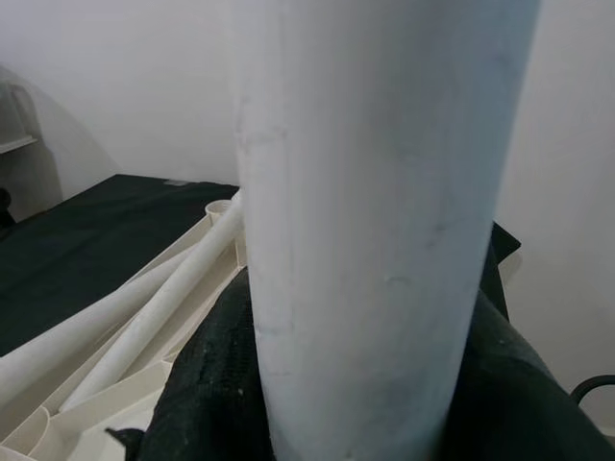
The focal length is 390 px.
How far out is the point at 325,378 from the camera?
0.055 meters

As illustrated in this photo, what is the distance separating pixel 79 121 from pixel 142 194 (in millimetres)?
236

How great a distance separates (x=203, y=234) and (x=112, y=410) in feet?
0.978

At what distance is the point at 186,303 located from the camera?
456 mm

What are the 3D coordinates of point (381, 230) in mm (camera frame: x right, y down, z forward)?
(9, 0, 54)

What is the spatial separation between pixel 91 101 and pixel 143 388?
0.694 meters

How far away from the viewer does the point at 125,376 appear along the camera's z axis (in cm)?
36.8

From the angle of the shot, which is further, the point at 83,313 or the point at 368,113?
the point at 83,313

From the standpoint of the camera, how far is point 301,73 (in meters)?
0.048

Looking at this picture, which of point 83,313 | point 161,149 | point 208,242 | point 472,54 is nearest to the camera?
point 472,54

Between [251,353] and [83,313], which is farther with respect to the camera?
[83,313]

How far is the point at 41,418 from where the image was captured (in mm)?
325

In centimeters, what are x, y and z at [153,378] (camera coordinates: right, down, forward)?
(-15.0, 13.8, 36.2)

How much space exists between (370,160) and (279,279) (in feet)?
0.072

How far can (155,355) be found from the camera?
0.397 metres

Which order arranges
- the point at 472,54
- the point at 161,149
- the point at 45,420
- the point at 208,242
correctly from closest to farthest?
the point at 472,54
the point at 45,420
the point at 208,242
the point at 161,149

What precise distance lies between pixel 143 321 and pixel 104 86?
0.605 metres

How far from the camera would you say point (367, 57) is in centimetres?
4.6

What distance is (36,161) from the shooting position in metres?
0.910

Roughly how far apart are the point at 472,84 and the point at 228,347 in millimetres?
52

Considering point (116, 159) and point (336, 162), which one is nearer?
point (336, 162)

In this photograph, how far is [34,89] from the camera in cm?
82.1

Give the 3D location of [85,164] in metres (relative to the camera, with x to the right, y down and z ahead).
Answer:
(-0.531, -0.156, 0.895)
